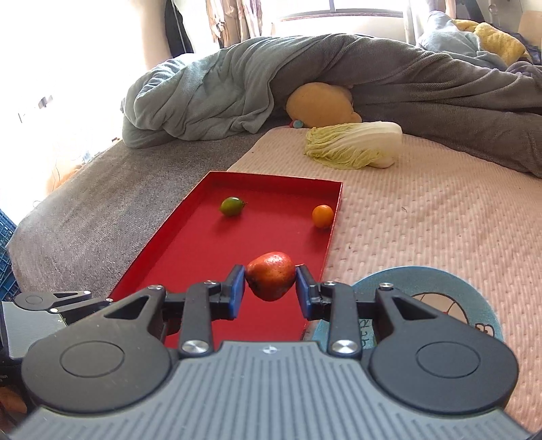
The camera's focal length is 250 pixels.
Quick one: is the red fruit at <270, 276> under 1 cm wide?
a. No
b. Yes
a

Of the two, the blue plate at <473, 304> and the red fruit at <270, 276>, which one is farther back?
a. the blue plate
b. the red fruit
a

